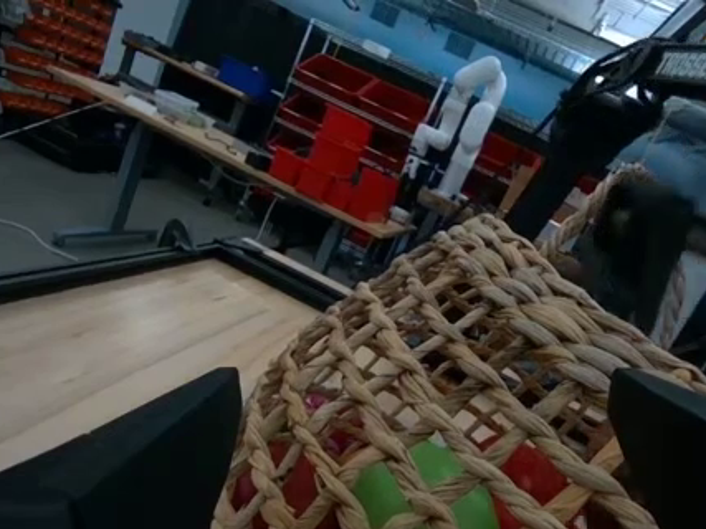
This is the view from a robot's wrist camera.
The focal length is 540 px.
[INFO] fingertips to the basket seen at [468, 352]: 59 mm
